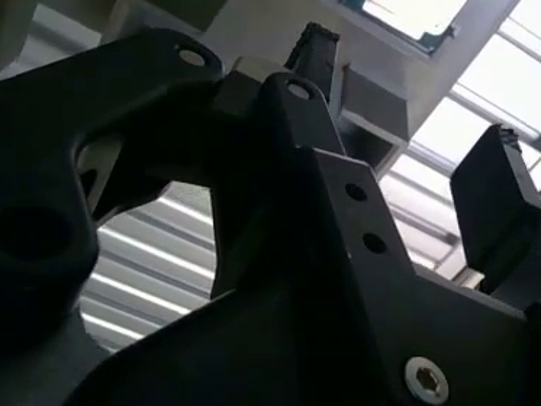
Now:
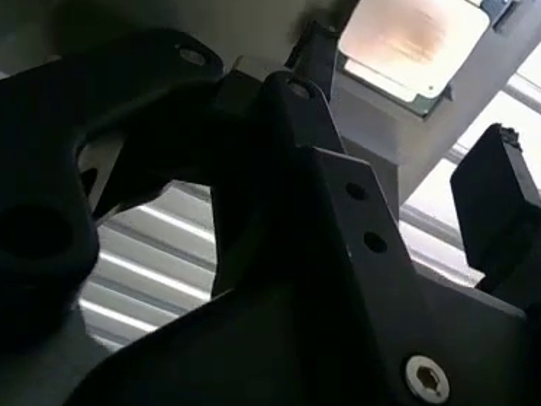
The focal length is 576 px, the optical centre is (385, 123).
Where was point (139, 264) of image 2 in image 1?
[172, 200]
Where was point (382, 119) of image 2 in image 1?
[392, 55]
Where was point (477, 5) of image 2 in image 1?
out of view
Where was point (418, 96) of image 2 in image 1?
[425, 34]
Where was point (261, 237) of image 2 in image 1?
on the gripper
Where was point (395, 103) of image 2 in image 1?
[404, 41]
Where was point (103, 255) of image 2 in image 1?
hidden
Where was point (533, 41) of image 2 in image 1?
out of view
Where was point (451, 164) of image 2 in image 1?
[453, 103]
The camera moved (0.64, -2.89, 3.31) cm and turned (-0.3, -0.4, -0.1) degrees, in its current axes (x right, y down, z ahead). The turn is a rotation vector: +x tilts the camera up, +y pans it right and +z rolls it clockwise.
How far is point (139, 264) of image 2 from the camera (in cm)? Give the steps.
Same point in image 1: (172, 200)
Lens distortion: small
Without the rotation = (172, 200) rotated by (0.3, 0.4, 0.1) degrees = (177, 196)
Parallax in y = 196 - 264 = -68 px
Pixels from centre = 196 - 123 = 73 px
Depth = (focal length × move down - pixels from centre × move ahead) / parallax = (576 × (-2.89) - 73 × 3.31) / (-68) = (-1664.64 - 241.63) / (-68) = -1906.27 / (-68) = 28.0 cm
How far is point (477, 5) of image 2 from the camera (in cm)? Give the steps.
Same point in image 1: out of view, so can't triangulate
Estimated depth ≈ 19.2 cm
